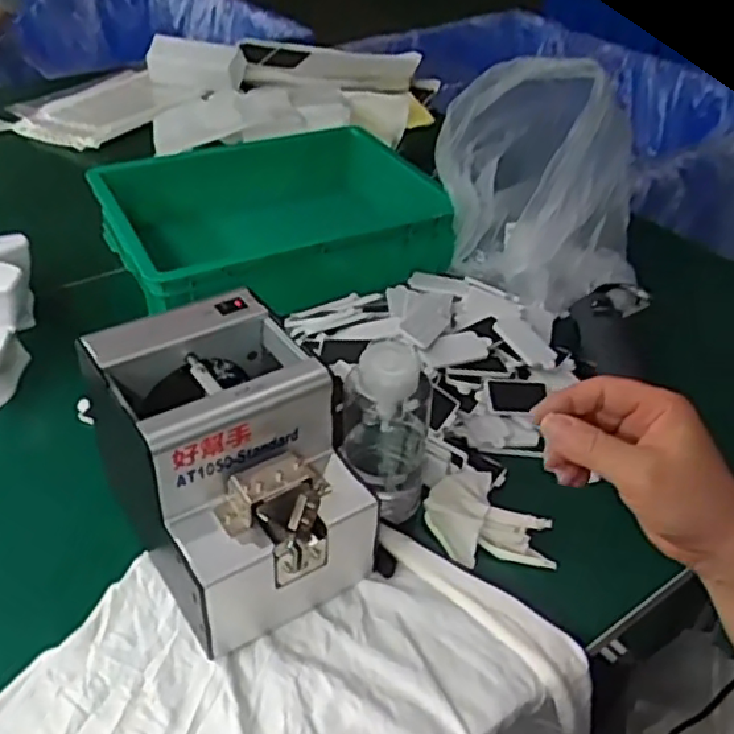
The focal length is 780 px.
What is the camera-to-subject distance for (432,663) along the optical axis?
0.492 metres

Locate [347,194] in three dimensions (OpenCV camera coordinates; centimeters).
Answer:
(-2.3, -21.0, 94.5)

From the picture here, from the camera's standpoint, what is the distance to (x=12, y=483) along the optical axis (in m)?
0.613

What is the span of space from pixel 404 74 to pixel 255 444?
0.918 m

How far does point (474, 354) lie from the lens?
2.218 feet

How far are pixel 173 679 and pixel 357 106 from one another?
95.4cm

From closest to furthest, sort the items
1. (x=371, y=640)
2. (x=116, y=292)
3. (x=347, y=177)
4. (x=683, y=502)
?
(x=683, y=502) < (x=371, y=640) < (x=116, y=292) < (x=347, y=177)

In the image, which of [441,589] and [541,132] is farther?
[541,132]

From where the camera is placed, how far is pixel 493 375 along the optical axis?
0.667 meters

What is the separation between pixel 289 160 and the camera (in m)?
0.930

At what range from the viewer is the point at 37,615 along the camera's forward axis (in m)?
0.525

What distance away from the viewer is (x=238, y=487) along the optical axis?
18.32 inches

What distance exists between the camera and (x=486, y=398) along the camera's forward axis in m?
0.650

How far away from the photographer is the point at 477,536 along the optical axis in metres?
0.555

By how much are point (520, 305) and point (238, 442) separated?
15.42 inches

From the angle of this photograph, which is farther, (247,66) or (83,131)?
(247,66)

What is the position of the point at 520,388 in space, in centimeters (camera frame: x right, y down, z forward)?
(13.1, 1.9, 66.1)

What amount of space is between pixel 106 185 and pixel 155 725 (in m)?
0.548

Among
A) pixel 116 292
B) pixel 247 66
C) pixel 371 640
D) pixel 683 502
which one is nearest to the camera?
pixel 683 502

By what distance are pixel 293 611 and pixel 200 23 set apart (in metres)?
1.502

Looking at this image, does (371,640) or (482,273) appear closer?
(371,640)

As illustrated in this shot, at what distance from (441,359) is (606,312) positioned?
0.661ft

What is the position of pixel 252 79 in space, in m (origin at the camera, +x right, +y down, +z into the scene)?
(-0.177, -0.444, 1.202)
